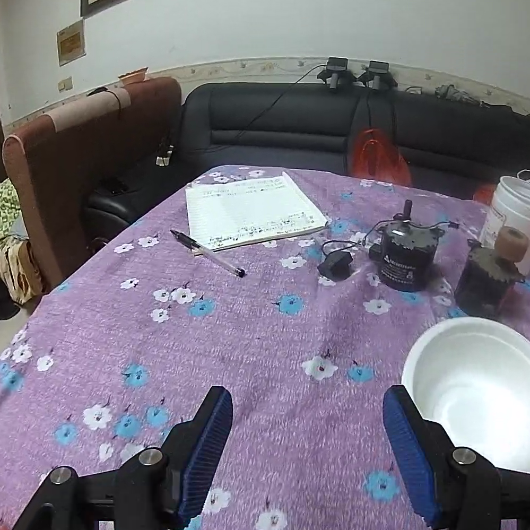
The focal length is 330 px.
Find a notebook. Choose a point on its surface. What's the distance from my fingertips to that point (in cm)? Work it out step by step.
Where the fingertips would meet: pixel (305, 392), depth ≈ 13.1 cm
Notebook: pixel (254, 215), depth ≈ 42.4 cm
Ahead = object depth - fingertip depth = 42.4 - 13.1 = 29.3 cm
Right of the fingertips ≈ -6.9 cm
Down from the fingertips ≈ -15.8 cm
Straight-line distance = √(ahead² + right² + down²) = √(29.3² + (-6.9)² + (-15.8)²) = 34.0 cm
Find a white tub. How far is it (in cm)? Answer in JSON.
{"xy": [517, 220], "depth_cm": 30.8}
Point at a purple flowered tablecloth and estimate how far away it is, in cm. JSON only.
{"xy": [270, 342], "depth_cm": 27.1}
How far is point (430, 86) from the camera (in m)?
1.15
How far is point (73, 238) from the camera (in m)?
1.05
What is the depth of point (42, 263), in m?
1.02
